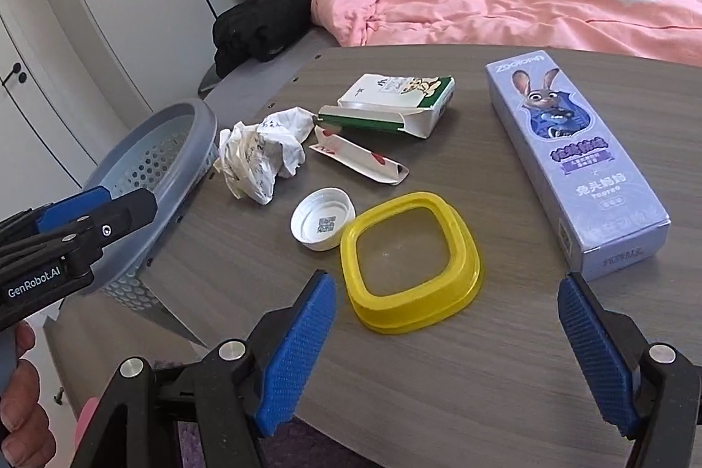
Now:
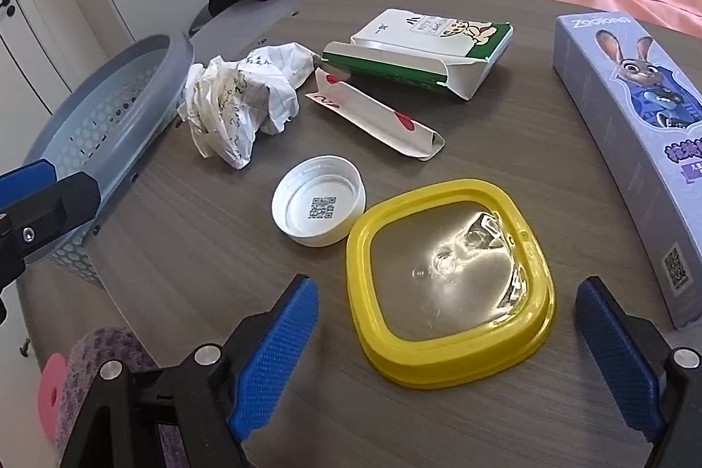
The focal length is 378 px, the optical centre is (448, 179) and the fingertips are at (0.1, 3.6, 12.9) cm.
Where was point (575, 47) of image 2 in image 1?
[496, 88]
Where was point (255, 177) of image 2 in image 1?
[276, 209]
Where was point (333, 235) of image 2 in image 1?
[333, 240]
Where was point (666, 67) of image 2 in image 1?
[565, 91]
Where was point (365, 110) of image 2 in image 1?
[352, 154]
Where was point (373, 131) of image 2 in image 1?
[358, 168]
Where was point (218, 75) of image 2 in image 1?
[242, 137]
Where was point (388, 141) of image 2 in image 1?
[369, 174]
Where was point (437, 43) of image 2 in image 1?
[398, 98]
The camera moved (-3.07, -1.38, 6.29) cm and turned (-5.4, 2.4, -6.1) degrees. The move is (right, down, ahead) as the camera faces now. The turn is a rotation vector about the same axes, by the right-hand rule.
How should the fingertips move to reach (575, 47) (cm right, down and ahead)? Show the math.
Same point in image 1: (496, 88)
Lens distortion: too large to triangulate
Depth by eye: about 15.7 cm
Right of the camera: about 5.8 cm
Down from the camera: about -6.0 cm
From the fingertips = (right, down, depth) - fingertips = (5.8, -6.0, 15.7) - (0.1, 3.6, 12.9) = (5.7, -9.6, 2.8) cm
Between the fingers? no
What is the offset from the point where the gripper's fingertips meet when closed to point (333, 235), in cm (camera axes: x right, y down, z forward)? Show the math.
Same point in image 1: (333, 240)
Lens distortion: small
Corrected for the turn = (333, 240) rotated by (5.4, -2.4, 6.1) degrees = (313, 191)
Disparity in y = 191 - 235 = -44 px
Pixels from centre = 191 - 179 = 12 px
Depth = (focal length * move down - pixels from centre * move ahead) / disparity = (378 * (-1.38) - 12 * 6.29) / (-44) = (-521.64 - 75.48) / (-44) = -597.12 / (-44) = 13.6 cm
Right of the camera: about -4.3 cm
Down from the camera: about 2.1 cm
From the fingertips = (right, down, depth) - fingertips = (-4.3, 2.1, 13.6) - (0.1, 3.6, 12.9) = (-4.4, -1.5, 0.7) cm
Between the fingers? maybe
